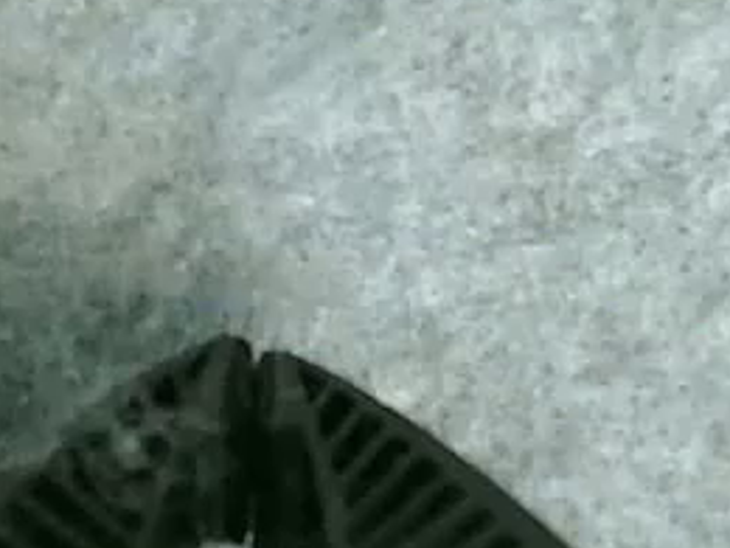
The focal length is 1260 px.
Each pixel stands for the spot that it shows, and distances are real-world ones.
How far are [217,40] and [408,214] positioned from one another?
29mm

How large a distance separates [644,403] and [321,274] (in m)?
0.037

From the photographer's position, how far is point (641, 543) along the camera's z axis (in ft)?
0.452

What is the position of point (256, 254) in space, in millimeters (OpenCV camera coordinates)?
(-12, -2, 138)

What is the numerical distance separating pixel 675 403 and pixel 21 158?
0.075m

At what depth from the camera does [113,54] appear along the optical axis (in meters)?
0.138

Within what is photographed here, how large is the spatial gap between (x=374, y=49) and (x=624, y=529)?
0.058m

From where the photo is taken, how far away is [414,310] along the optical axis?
138 mm

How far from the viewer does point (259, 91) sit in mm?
138

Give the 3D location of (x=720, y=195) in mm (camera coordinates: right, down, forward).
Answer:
(39, -9, 138)

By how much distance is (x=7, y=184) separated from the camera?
13.7 cm

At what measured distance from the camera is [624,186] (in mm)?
138

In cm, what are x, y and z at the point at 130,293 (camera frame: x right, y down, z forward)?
(-2.5, 0.2, 13.7)

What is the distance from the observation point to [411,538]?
0.101 m

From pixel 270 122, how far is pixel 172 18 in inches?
0.63

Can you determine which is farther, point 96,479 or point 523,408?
point 523,408

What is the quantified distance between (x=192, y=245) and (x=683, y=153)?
5.5 cm

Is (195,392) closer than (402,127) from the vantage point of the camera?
Yes

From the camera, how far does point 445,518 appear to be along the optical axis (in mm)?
100

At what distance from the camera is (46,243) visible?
0.137 metres

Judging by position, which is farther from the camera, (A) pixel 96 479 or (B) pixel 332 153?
(B) pixel 332 153
